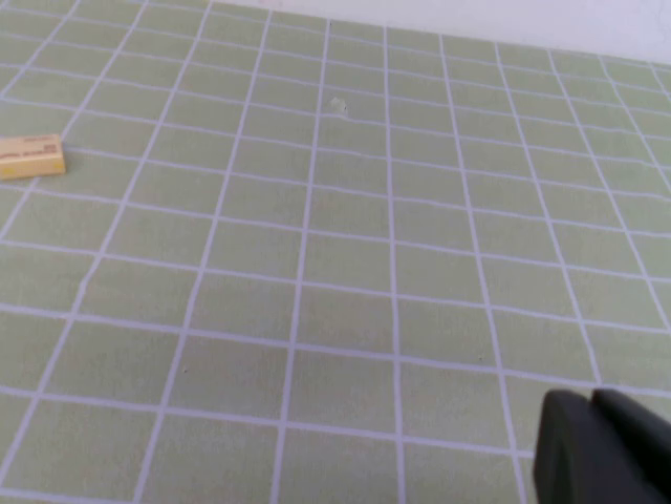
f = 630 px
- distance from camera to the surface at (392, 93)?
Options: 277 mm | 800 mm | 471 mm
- 471 mm
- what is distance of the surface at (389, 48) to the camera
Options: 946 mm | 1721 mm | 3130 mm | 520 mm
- 520 mm
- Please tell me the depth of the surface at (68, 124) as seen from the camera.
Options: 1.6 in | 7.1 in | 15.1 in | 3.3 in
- 15.1 in
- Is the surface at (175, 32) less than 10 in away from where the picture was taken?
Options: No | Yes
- No
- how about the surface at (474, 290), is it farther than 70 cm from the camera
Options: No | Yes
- No
